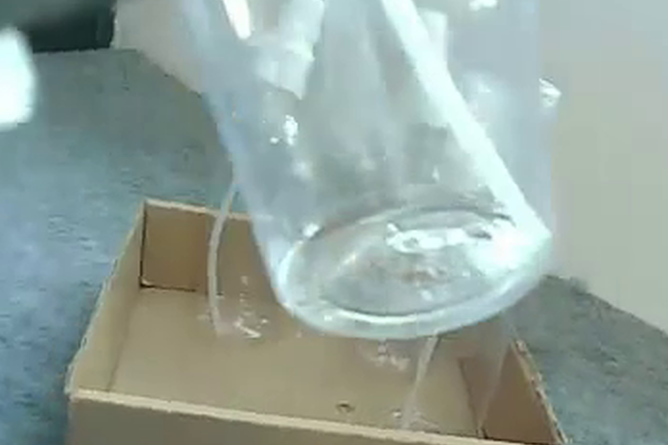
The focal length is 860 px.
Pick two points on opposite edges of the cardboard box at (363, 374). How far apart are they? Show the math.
Actual span ≈ 15.6 cm
Opposite edges: (80, 346), (543, 393)
Span in the image = √((543 - 80)² + (393 - 346)²) = 465 px
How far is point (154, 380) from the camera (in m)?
0.331
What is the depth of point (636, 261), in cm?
47.2
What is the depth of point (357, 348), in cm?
38.1
